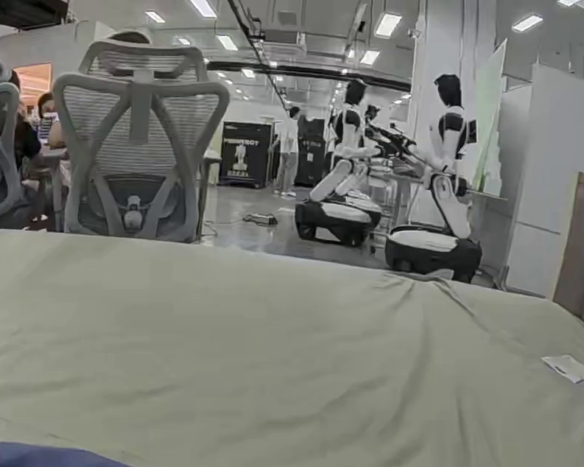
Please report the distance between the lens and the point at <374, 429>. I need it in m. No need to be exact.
0.39 metres
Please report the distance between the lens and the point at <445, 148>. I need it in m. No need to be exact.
2.85 metres
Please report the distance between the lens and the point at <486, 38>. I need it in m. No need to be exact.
5.31 metres
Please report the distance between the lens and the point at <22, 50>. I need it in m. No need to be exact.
6.10 metres
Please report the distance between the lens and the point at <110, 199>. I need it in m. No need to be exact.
1.23 metres
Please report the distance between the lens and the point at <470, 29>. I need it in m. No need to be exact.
5.33 metres
